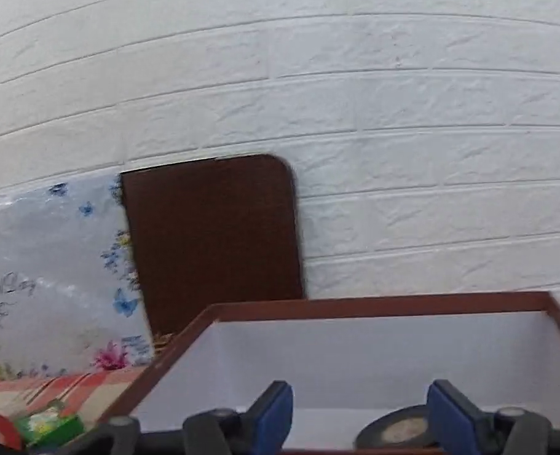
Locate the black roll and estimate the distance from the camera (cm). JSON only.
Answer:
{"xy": [398, 430], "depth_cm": 29.4}

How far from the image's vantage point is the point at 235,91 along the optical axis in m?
0.53

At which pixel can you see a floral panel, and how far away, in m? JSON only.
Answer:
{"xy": [16, 286], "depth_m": 0.541}

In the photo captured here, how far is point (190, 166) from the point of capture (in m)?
0.52

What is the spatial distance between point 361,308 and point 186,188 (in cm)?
27.0

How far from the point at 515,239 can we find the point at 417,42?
281mm

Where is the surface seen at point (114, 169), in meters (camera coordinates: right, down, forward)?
(-0.208, -0.075, 0.542)

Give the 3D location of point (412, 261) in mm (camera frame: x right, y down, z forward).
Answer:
(161, 40, 542)

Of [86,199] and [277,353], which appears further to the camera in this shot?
[86,199]

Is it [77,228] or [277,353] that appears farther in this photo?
[77,228]

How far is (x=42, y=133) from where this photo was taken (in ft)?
1.77

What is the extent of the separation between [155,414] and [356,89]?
411 millimetres

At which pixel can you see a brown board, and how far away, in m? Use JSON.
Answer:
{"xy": [213, 237], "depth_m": 0.527}

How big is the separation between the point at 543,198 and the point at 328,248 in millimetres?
290

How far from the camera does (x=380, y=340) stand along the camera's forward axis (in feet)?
1.13

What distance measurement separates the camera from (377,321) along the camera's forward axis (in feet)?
1.12

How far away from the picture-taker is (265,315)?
1.209ft

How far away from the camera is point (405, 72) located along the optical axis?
0.51m

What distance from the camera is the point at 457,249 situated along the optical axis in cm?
53.8

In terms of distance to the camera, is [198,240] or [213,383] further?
[198,240]
